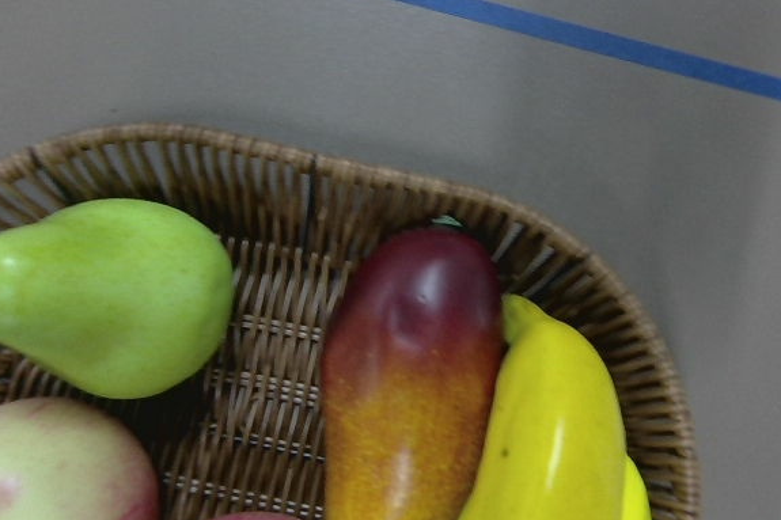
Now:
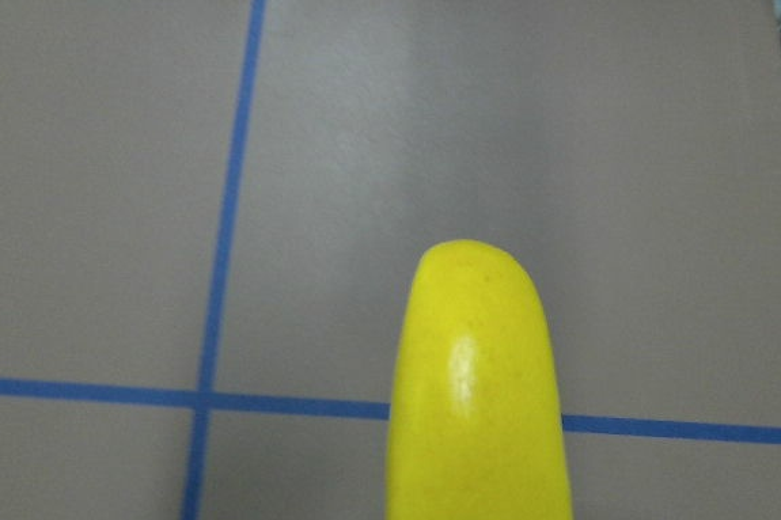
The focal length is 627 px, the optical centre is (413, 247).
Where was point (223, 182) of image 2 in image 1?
out of view
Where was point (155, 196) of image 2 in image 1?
out of view
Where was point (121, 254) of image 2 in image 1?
out of view
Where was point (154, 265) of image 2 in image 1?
out of view
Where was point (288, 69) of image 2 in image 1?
out of view
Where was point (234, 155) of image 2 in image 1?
out of view
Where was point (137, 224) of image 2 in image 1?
out of view
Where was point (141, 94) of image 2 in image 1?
out of view
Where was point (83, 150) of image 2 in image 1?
out of view
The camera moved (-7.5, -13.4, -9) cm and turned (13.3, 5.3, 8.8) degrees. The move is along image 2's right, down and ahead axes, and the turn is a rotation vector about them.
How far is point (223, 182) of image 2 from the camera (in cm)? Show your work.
In image 1: out of view, so can't triangulate
Estimated depth ≈ 40.8 cm
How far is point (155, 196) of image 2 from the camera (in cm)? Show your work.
In image 1: out of view, so can't triangulate
Estimated depth ≈ 40.2 cm
